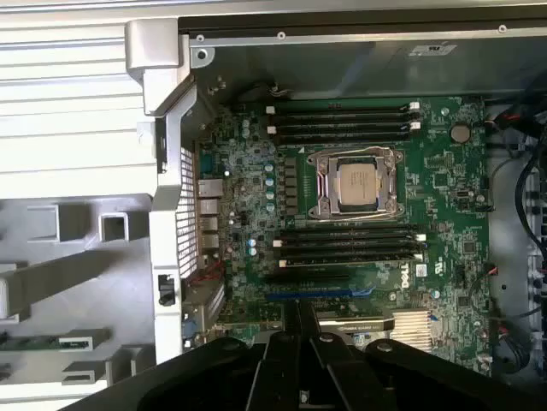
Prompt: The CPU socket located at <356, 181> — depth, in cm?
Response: 35.0

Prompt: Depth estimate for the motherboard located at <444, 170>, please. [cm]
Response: 35.5

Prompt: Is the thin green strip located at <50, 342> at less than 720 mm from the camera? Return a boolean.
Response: true

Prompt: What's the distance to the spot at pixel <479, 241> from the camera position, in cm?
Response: 35.6

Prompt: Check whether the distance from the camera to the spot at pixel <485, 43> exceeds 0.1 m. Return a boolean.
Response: true

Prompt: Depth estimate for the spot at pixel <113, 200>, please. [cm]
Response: 37.2

